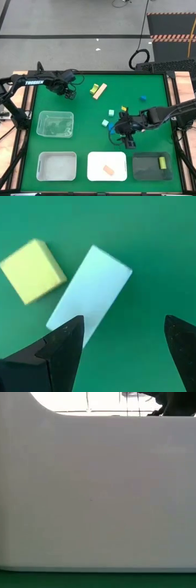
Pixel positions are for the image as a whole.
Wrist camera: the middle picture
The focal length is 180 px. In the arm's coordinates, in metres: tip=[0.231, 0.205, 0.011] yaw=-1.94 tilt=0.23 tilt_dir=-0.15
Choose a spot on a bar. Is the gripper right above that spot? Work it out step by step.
Bar: at (89, 294)
Where the gripper would land: (123, 320)
Offset right in the picture ≈ -0.021 m
Offset up in the picture ≈ 0.020 m
Picture right, in the arm's axes = (cos(yaw), sin(yaw)) = (cos(-1.94), sin(-1.94)) = (-0.361, -0.933)
Picture up, in the arm's axes = (-sin(yaw), cos(yaw)) = (0.933, -0.361)
Move = offset right × picture right + offset up × picture up = -0.021 × (-0.361, -0.933) + 0.020 × (0.933, -0.361) = (0.026, 0.012) m
Goal = tip + move = (0.231, 0.205) + (0.026, 0.012) = (0.257, 0.217) m
Distance to move = √(0.026² + 0.012²) = 0.029 m
Lined up (within 0.02 m)? 0.029 ≥ 0.02, so no
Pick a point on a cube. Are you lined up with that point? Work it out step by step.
Cube: at (33, 271)
Where the gripper would land: (123, 320)
Offset right in the picture ≈ -0.055 m
Offset up in the picture ≈ 0.034 m
Picture right, in the arm's axes = (cos(yaw), sin(yaw)) = (cos(-1.94), sin(-1.94)) = (-0.361, -0.933)
Picture up, in the arm's axes = (-sin(yaw), cos(yaw)) = (0.933, -0.361)
Move = offset right × picture right + offset up × picture up = -0.055 × (-0.361, -0.933) + 0.034 × (0.933, -0.361) = (0.052, 0.039) m
Goal = tip + move = (0.231, 0.205) + (0.052, 0.039) = (0.283, 0.244) m
Distance to move = √(0.052² + 0.039²) = 0.065 m
Lined up (within 0.02 m)? 0.065 ≥ 0.02, so no
